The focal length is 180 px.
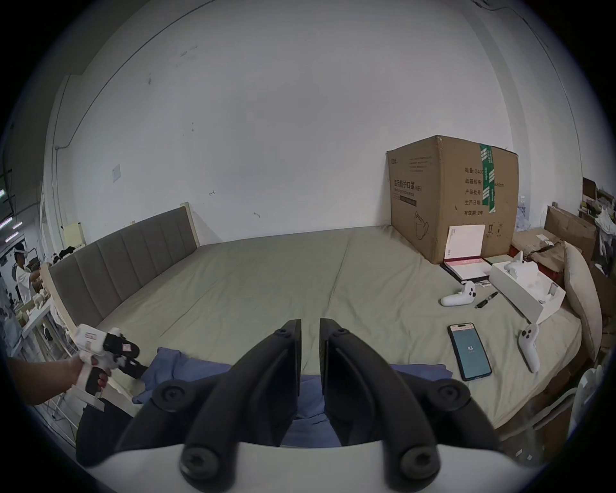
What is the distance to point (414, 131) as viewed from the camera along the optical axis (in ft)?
3.044

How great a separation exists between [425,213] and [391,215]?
0.484 m

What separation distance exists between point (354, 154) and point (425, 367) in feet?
3.773

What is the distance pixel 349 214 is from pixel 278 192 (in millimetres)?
502

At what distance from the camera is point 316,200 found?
1.183m

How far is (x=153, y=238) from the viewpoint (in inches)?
34.91

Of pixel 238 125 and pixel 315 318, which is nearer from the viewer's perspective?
pixel 315 318

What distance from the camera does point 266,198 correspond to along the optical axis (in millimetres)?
1205

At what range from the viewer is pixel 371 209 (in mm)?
1173

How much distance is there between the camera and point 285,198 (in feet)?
3.917

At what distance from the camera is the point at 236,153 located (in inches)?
43.29

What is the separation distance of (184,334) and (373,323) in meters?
0.550

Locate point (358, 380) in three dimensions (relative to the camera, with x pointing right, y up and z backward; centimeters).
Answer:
(2.0, -5.2, -5.7)

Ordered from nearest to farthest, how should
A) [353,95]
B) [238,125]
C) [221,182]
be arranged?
1. [353,95]
2. [238,125]
3. [221,182]

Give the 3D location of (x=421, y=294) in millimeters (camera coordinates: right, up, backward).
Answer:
(352, -146, -481)

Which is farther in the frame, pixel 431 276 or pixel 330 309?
pixel 431 276

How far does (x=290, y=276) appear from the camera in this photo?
706 mm

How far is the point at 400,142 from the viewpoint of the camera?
0.978 m

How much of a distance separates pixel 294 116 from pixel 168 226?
113.2cm

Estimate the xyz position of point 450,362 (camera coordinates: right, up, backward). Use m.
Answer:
(0.304, -0.246, -0.256)

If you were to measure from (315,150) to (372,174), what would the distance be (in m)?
0.400

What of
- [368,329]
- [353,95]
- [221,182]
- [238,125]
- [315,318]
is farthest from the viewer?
[221,182]

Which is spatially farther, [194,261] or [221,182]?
[221,182]
